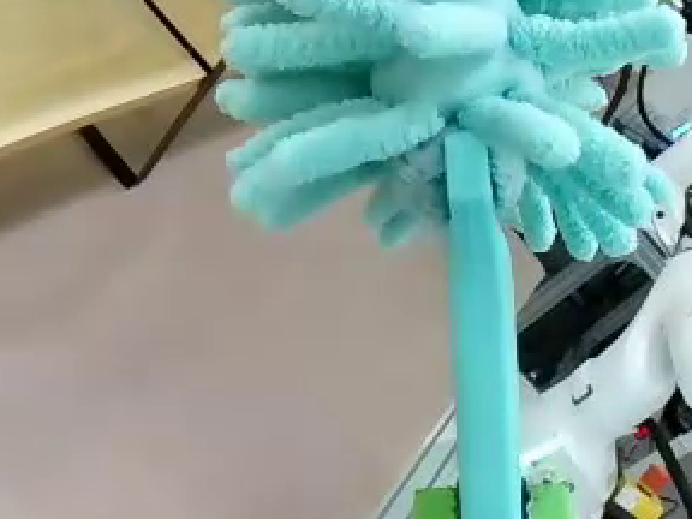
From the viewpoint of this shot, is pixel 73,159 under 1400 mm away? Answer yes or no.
Yes

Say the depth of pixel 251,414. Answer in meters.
0.792 m

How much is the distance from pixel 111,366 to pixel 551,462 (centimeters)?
67.2 cm

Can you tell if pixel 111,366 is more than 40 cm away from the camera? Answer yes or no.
Yes

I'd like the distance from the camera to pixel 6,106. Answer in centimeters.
59.5 cm

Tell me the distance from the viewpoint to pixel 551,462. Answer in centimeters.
115.3 cm

